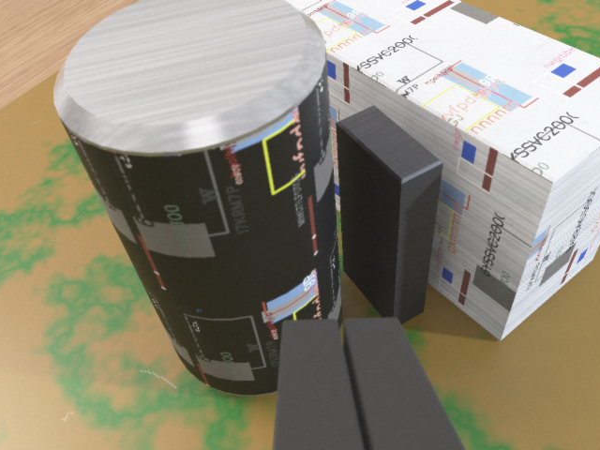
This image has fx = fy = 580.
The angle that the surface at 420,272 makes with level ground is 90°.
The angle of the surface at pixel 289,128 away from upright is 0°.
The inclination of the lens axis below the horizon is 49°.
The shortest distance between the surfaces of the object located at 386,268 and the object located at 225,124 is 0.008 meters.
